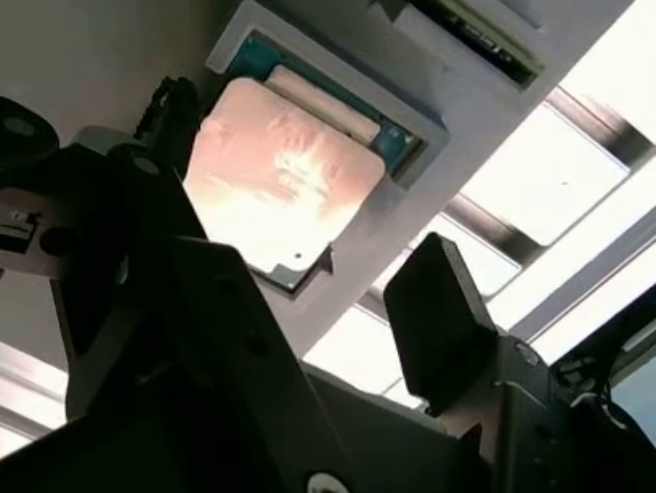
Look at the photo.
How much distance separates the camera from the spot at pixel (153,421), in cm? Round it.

7 centimeters

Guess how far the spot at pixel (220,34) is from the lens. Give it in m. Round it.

0.14 meters

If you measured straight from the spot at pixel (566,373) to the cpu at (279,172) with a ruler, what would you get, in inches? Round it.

51 inches

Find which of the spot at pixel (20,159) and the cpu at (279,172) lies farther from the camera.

the cpu at (279,172)

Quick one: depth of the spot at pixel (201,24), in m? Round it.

0.14 meters

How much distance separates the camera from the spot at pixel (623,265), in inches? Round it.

8 inches

